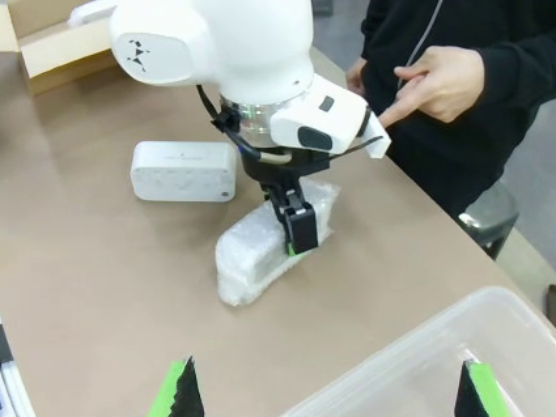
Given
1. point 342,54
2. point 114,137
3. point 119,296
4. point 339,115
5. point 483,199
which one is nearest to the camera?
point 339,115

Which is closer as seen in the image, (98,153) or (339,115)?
(339,115)

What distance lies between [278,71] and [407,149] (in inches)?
20.42

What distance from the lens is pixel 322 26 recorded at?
2745 millimetres

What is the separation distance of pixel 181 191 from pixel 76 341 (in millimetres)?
236

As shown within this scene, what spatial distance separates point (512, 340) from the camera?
467 millimetres

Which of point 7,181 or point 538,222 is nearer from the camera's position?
point 7,181

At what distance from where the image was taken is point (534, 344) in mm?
441

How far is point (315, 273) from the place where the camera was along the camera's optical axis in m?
0.581

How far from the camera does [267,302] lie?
0.551 metres

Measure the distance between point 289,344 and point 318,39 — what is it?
2422 mm

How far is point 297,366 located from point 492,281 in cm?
29.5

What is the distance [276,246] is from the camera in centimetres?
51.2

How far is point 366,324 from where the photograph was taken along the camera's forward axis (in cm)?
54.0

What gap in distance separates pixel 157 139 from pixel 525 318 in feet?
1.859

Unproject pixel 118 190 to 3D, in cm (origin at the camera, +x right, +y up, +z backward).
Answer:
(-22.5, 2.7, -64.4)

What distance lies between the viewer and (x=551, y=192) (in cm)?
206.8

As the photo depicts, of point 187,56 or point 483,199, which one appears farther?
point 483,199

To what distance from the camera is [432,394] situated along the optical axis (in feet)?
1.597

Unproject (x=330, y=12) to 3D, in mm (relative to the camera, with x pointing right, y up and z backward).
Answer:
(325, 1268, -2878)

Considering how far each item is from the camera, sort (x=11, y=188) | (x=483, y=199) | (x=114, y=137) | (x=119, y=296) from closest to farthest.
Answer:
(x=119, y=296) → (x=11, y=188) → (x=114, y=137) → (x=483, y=199)

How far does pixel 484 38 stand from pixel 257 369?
569 millimetres

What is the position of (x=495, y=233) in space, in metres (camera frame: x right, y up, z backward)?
(0.676, -0.072, -1.375)
